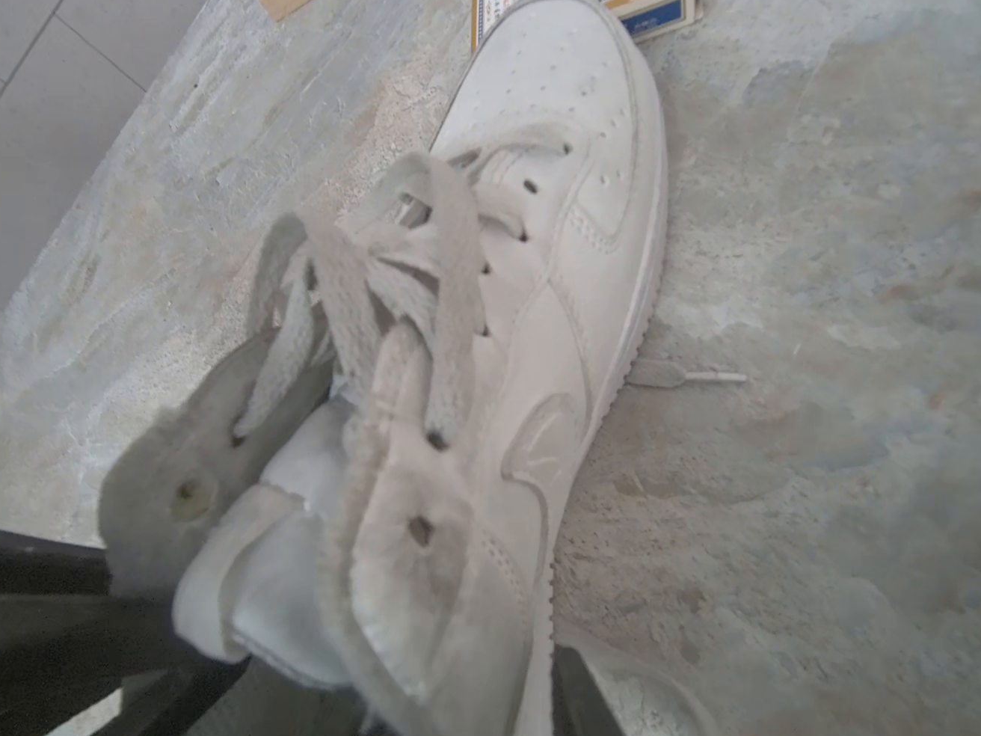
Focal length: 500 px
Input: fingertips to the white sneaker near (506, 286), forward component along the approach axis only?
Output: 5.5 centimetres
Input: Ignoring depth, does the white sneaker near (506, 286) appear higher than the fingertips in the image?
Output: yes
